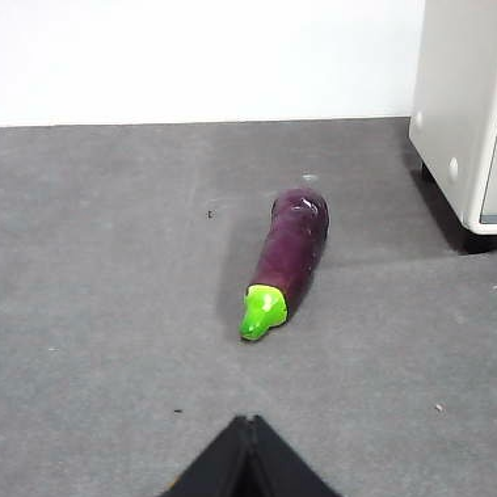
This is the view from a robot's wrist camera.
<question>Robot, how far are your fingertips from the eggplant at (297, 236)? Roughly is fine. Don't use digits.</question>
<answer>Twenty-nine centimetres.</answer>
